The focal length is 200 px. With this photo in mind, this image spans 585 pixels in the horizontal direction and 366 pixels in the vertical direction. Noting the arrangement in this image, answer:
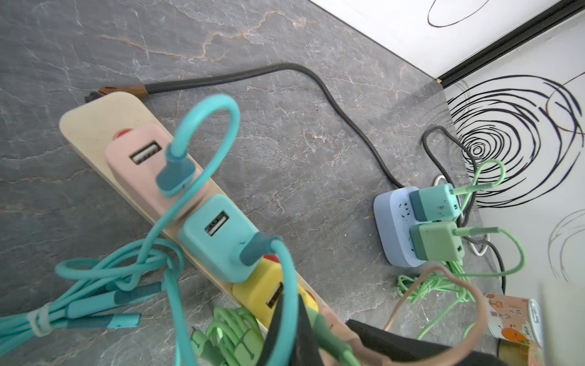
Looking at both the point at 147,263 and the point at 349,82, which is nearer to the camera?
the point at 147,263

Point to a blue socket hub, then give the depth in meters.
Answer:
(395, 228), 0.262 meters

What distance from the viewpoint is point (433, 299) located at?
1.048 ft

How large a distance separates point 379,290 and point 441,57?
0.593 m

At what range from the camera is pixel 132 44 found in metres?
0.174

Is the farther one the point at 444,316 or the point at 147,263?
the point at 444,316

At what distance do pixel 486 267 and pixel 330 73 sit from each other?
20.59 inches

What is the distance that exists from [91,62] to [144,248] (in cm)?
15.7

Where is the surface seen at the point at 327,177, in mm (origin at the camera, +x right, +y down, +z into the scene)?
(48, -9, 260)

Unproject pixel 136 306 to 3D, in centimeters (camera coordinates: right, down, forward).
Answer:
(-10.3, 7.6, 13.7)

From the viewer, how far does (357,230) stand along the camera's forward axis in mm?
266

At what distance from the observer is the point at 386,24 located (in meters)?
0.432

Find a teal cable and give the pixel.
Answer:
(289,285)

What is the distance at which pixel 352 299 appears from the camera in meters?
0.236

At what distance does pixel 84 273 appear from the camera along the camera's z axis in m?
0.095

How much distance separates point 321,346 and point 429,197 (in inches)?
10.04

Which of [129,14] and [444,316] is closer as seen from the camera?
[129,14]

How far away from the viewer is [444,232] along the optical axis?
0.784 ft

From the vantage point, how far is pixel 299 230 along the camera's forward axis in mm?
219
